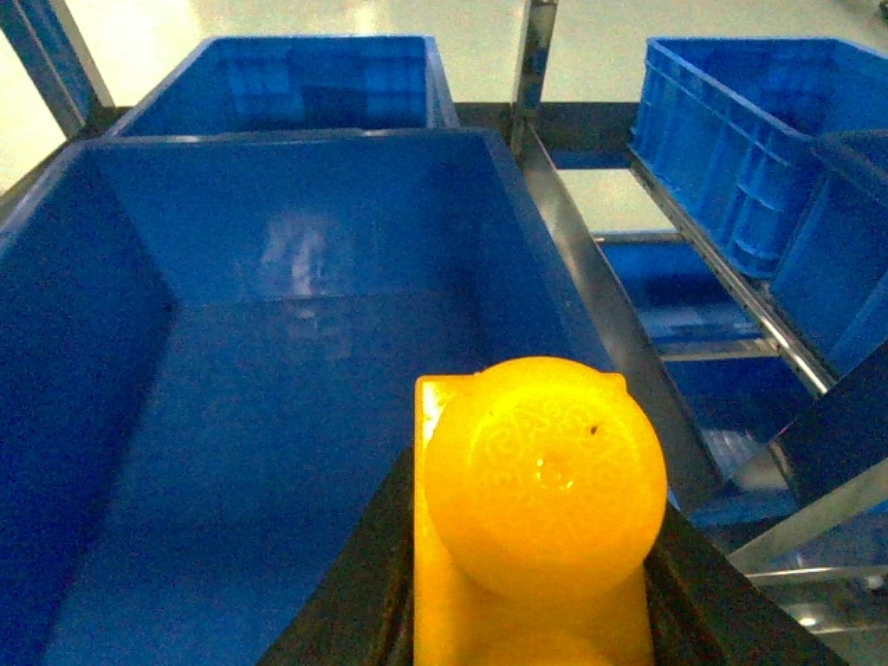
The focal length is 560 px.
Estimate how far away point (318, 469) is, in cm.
43.0
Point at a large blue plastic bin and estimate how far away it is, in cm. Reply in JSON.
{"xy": [239, 83], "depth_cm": 82.8}
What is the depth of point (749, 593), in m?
0.066
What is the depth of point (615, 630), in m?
0.071
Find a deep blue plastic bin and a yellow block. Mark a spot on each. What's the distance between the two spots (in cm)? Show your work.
Deep blue plastic bin: pixel (830, 283), depth ≈ 51.8 cm
Yellow block: pixel (541, 471), depth ≈ 6.3 cm
Gap in the image plane ≈ 35.1 cm
Depth gap = 51.8 - 6.3 = 45.5 cm
Total distance = sqrt(gap in the image plane^2 + depth gap^2) = sqrt(35.1^2 + 45.5^2) = 57.5 cm
